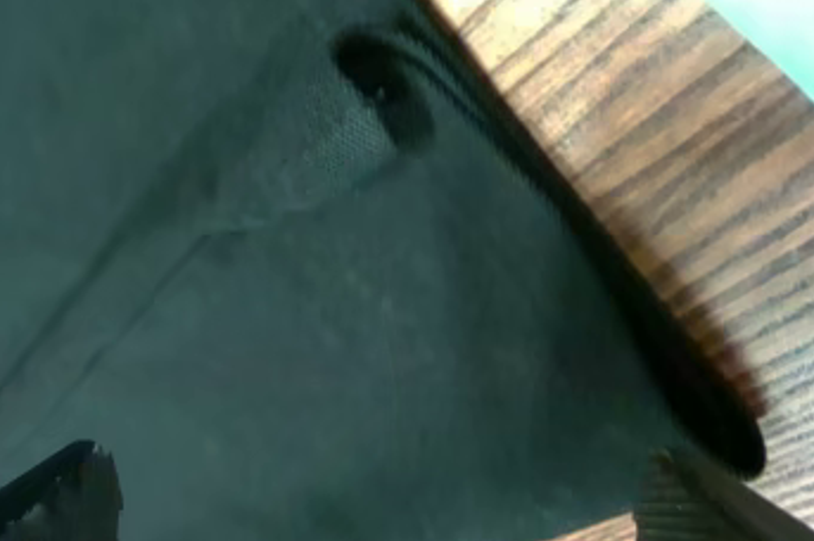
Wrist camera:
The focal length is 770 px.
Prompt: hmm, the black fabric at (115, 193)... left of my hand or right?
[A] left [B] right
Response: A

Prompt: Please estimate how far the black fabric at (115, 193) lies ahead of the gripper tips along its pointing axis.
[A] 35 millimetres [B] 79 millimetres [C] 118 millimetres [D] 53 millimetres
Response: C

